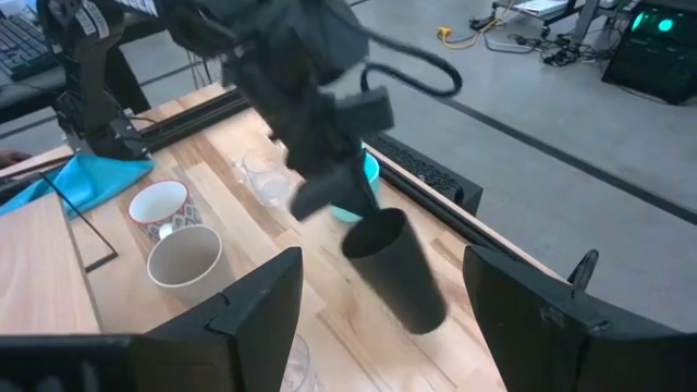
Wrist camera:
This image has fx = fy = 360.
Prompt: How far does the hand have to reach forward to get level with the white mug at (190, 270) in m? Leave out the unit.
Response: 0.295

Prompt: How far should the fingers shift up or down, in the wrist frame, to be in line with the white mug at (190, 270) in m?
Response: 0.191 down

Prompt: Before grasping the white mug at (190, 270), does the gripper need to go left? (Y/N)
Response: Y

